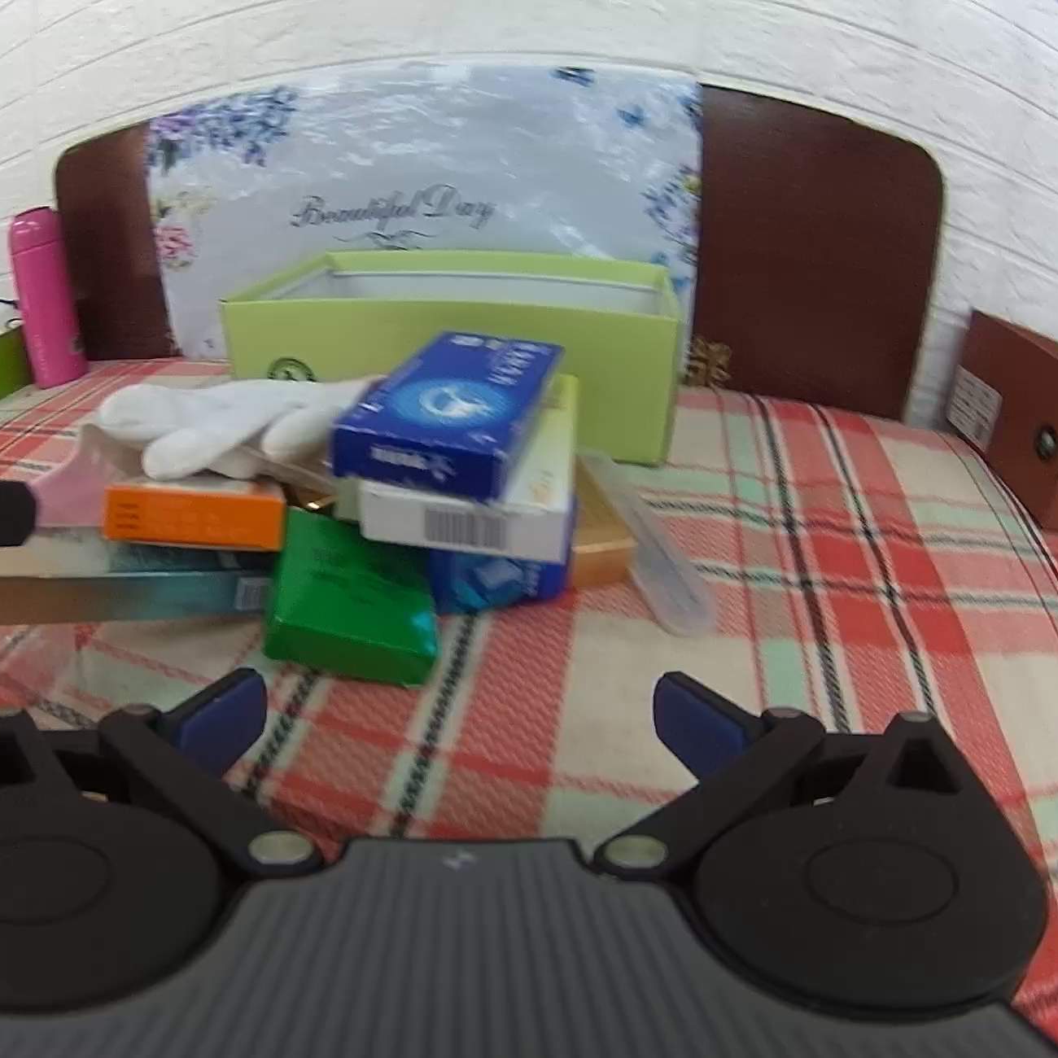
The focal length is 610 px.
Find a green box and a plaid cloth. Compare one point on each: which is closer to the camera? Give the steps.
Green box: pixel (349, 601), depth ≈ 21.3 cm
Plaid cloth: pixel (878, 578), depth ≈ 24.6 cm
Compare the depths: 21.3 < 24.6
Answer: green box
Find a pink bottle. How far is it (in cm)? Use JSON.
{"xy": [55, 354], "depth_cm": 52.2}
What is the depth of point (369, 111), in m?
0.40
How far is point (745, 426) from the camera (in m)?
0.37
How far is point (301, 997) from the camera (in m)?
0.04
